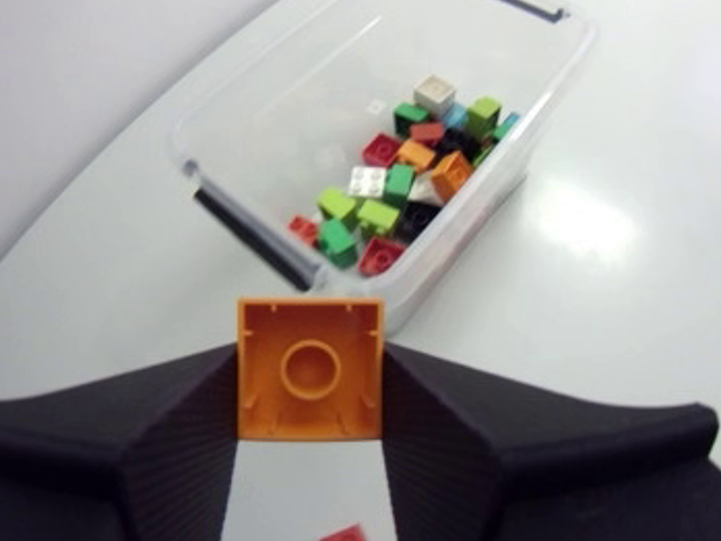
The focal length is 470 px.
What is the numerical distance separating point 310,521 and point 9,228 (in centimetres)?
50.5

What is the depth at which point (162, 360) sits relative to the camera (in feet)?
1.319

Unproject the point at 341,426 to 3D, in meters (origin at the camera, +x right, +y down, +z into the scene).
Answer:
(-0.004, 0.036, 0.105)

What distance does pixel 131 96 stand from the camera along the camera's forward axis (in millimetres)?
532

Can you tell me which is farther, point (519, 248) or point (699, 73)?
point (699, 73)

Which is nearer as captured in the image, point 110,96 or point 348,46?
point 348,46

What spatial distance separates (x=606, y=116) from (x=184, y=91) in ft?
1.709

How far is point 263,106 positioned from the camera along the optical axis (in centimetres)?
32.4

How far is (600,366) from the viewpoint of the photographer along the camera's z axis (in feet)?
1.163

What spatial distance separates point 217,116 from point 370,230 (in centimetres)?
16.3

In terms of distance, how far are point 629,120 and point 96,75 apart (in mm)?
635

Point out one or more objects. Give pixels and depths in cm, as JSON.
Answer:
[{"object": "orange brick", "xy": [310, 368], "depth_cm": 10.7}]

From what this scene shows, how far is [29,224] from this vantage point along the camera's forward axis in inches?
19.77

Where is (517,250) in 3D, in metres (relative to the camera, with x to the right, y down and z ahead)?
(0.142, -0.016, 0.407)

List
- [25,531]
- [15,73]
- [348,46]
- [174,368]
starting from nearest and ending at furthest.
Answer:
1. [25,531]
2. [174,368]
3. [348,46]
4. [15,73]

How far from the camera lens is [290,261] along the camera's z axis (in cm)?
24.3

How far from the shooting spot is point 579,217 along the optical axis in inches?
16.19

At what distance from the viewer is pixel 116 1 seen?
0.430m
